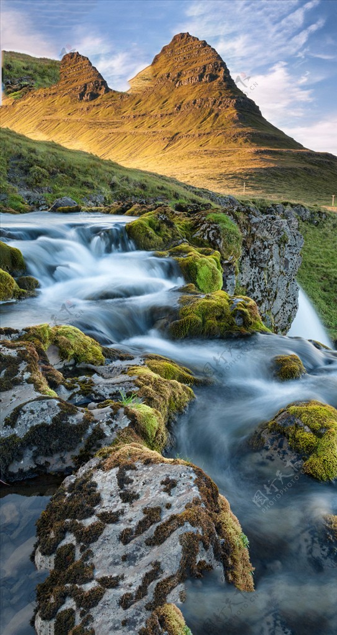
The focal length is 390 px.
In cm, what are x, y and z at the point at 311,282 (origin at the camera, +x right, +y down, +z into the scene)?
(1371, -335, 3728)

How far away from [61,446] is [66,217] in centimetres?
2058

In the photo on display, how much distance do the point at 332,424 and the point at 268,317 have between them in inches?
687

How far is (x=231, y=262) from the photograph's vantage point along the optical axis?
18234 mm

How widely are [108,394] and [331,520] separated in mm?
3619

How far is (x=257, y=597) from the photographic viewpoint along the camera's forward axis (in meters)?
3.65

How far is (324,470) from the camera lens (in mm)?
5633

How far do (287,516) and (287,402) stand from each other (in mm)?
3007

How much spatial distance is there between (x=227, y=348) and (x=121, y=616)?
8117mm

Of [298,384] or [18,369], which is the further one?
[298,384]

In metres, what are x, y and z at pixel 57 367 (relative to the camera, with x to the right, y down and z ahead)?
(-2.15, 0.97, 7.56)

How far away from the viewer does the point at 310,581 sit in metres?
4.00

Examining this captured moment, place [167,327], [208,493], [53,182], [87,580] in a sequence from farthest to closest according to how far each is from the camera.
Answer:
1. [53,182]
2. [167,327]
3. [208,493]
4. [87,580]

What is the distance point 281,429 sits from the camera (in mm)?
6312

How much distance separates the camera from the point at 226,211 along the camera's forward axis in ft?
70.3

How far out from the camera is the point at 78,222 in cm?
2091

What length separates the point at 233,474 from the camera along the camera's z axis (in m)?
5.98

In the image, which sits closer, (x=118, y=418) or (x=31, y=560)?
(x=31, y=560)

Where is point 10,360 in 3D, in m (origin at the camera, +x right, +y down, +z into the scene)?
(-2.41, 0.66, 5.93)

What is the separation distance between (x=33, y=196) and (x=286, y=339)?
2772cm

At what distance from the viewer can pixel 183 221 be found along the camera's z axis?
21.2 m

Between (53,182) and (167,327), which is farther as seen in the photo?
(53,182)

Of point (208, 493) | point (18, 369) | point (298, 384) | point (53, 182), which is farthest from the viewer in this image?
point (53, 182)
